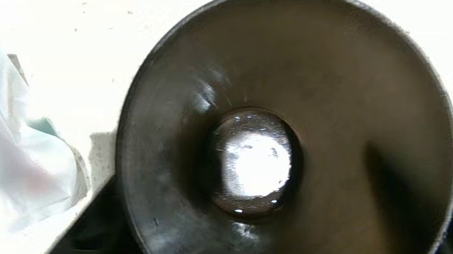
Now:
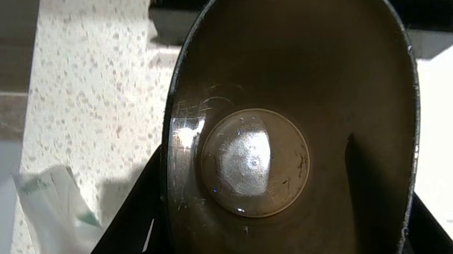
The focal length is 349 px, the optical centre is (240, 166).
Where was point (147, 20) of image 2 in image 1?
out of view
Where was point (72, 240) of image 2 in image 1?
[18, 155]
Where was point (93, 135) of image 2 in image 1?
[46, 9]
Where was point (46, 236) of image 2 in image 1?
out of view
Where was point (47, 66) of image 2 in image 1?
out of view
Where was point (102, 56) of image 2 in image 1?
out of view
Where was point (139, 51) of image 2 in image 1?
out of view
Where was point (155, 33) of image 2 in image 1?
out of view
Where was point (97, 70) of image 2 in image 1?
out of view
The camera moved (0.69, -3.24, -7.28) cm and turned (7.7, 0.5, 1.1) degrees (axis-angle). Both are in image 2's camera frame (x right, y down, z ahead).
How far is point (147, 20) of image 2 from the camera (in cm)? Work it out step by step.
Same point in image 1: out of view, so can't triangulate
Depth ≈ 27.8 cm
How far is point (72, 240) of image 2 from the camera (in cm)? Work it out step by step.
Same point in image 1: (18, 155)
Lens distortion: small
Without the rotation = (18, 155) rotated by (-7.7, -0.5, -1.1) degrees = (13, 206)
Disparity in x = 13 - 72 = -59 px
Pixels from centre = 13 - 240 = -227 px
Depth = (focal length · move right - pixels from centre · move ahead) / disparity = (349 · 0.69 - (-227) · (-7.28)) / (-59) = (240.81 - 1652.56) / (-59) = -1411.75 / (-59) = 23.9 cm
